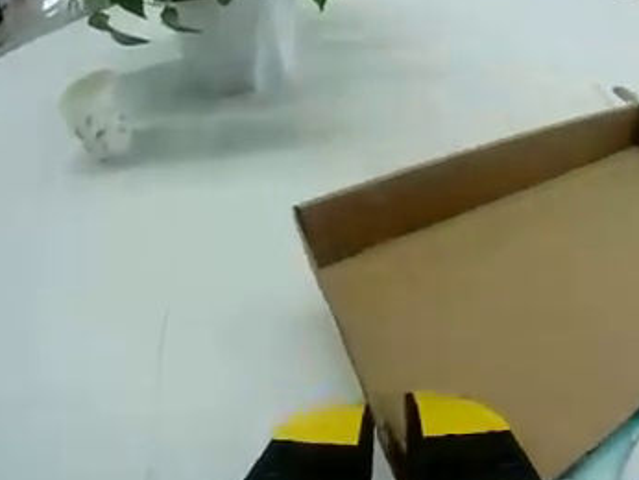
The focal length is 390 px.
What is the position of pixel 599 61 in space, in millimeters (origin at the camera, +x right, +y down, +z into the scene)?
(397, -262, 419)

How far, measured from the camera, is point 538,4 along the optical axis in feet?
1.833

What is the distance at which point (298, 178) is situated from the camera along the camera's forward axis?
1.076 ft

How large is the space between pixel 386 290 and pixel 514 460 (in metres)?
0.120

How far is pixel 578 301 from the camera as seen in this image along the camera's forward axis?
0.493ft

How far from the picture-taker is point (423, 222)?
0.699 feet

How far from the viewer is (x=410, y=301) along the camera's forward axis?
0.579ft

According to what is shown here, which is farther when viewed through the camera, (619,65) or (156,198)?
(619,65)

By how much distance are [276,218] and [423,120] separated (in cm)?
17.3

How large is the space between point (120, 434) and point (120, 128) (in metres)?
0.303

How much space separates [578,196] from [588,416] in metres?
0.147

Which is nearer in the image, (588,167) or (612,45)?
(588,167)

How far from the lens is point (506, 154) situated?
206 mm

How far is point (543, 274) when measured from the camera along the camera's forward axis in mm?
167

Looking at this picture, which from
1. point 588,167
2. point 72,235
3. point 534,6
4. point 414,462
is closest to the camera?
point 414,462

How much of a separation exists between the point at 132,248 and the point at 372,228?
0.692 feet

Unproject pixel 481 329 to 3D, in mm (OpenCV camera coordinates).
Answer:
(68, 39, 155)

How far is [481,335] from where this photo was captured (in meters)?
0.153

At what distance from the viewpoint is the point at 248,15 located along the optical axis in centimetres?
34.0

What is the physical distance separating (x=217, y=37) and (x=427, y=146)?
0.243m

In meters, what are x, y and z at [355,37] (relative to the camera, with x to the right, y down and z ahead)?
(0.042, -0.274, 0.481)

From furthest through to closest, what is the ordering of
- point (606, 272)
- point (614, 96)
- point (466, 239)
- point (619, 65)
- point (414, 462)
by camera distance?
point (619, 65) → point (614, 96) → point (466, 239) → point (606, 272) → point (414, 462)

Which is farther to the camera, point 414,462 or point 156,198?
point 156,198
